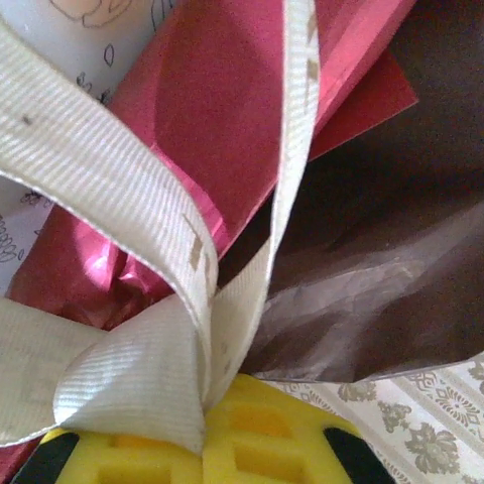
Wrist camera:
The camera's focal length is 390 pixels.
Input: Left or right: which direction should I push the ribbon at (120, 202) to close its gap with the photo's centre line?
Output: Right.
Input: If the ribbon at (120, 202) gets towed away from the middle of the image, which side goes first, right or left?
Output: Left.
